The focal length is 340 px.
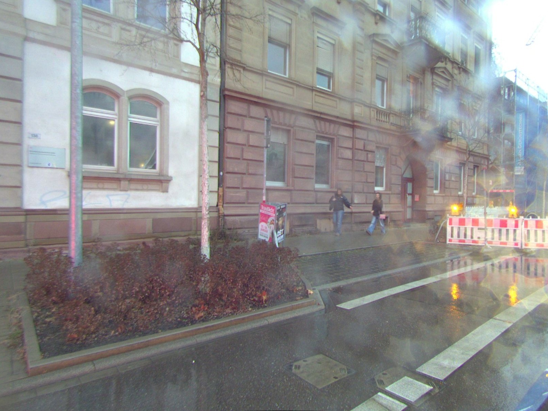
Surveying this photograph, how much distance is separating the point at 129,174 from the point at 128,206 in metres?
0.76

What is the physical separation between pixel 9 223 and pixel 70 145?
1981mm

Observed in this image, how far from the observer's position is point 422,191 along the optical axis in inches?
701

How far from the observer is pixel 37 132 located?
742 cm

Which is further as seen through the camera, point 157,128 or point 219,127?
point 219,127

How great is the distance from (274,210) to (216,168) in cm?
299

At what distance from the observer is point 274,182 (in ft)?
38.0

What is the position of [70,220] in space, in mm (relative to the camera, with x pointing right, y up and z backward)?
(-4589, -327, -7807)

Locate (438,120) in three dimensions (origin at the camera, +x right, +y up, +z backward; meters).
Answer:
(7.91, 3.94, -16.04)

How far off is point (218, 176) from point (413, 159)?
39.4ft

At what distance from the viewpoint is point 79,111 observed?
7.91 metres

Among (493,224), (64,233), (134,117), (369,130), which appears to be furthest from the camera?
(369,130)

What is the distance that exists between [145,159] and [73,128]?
68.5 inches

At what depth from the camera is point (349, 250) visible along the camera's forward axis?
31.2 ft

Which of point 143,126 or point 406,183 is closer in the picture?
point 143,126

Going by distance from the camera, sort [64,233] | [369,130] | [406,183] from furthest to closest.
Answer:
[406,183] → [369,130] → [64,233]

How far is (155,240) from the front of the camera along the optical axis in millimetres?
8929

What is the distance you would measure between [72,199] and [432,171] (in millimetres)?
16352

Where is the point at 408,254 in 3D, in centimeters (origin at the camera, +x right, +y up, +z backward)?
(372, -130, -931)

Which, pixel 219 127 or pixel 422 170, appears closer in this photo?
pixel 219 127

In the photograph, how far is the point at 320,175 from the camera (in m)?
13.0

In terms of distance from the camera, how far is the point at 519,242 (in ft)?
34.8

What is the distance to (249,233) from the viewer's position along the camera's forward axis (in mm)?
10605
